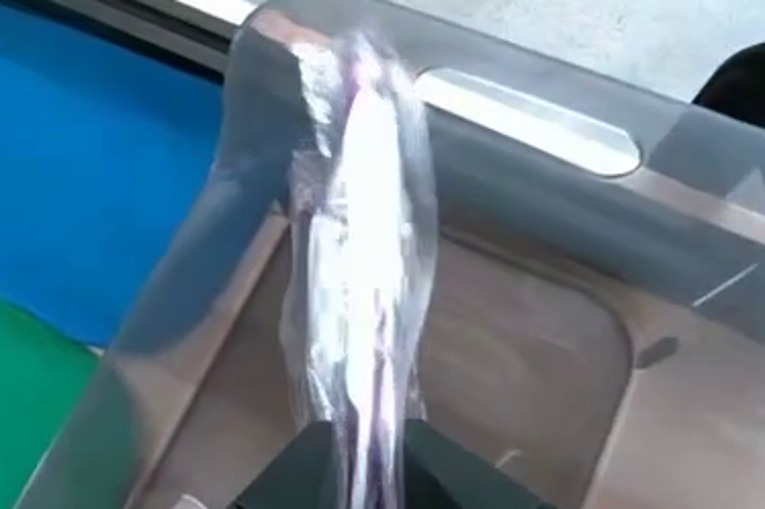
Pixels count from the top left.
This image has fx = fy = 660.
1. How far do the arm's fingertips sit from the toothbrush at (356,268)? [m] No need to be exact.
0.03 m.
